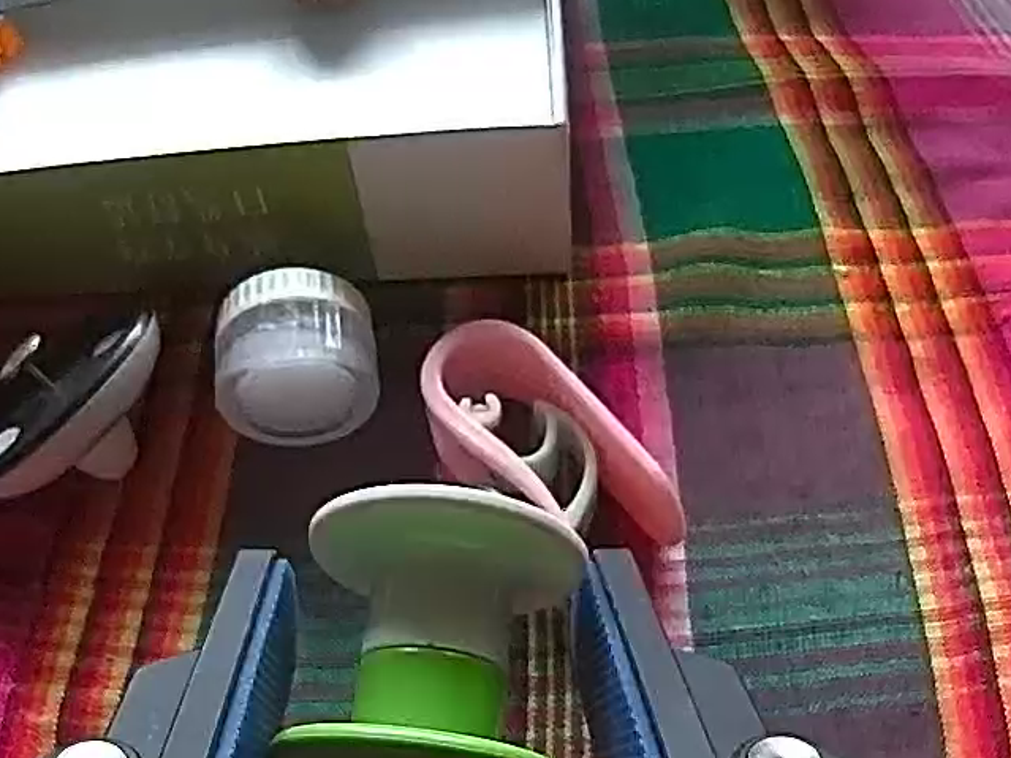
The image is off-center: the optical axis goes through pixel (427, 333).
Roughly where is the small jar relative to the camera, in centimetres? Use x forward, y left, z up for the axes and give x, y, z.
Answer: 15.2, 2.0, -0.3
